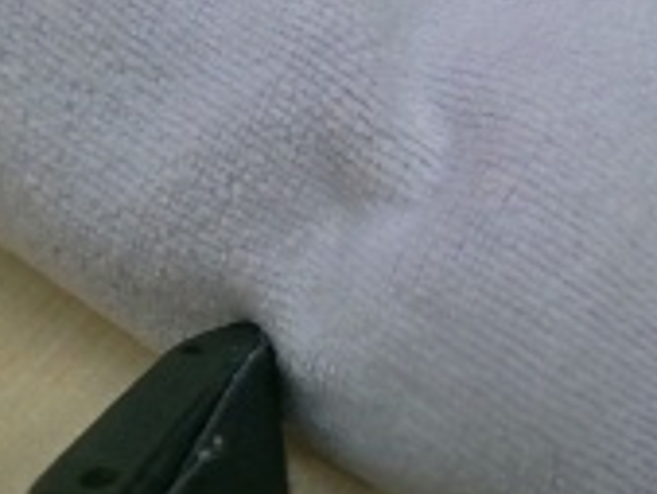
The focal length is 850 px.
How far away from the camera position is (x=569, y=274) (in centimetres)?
8.0

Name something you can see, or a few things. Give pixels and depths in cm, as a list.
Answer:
- folded towel (441, 103): 9.2 cm

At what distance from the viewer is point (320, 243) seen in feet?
0.298

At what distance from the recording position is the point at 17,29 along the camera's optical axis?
99 mm

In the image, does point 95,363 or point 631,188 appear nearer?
point 631,188

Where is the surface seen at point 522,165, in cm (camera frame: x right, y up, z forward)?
(2.0, 0.8, 8.6)

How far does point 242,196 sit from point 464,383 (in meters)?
0.031

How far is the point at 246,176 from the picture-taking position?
0.093 m

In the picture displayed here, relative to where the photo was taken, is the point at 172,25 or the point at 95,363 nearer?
the point at 172,25

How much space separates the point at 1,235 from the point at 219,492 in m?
0.059

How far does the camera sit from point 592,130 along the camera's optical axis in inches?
3.45

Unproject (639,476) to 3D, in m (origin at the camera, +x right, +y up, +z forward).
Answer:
(0.029, -0.022, 0.075)

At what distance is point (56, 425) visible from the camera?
11.3cm

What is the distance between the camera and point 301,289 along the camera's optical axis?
91 millimetres

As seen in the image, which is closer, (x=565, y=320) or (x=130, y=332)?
(x=565, y=320)

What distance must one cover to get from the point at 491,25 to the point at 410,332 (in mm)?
38

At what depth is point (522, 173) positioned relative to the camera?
0.085 m

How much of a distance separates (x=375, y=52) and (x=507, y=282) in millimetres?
30
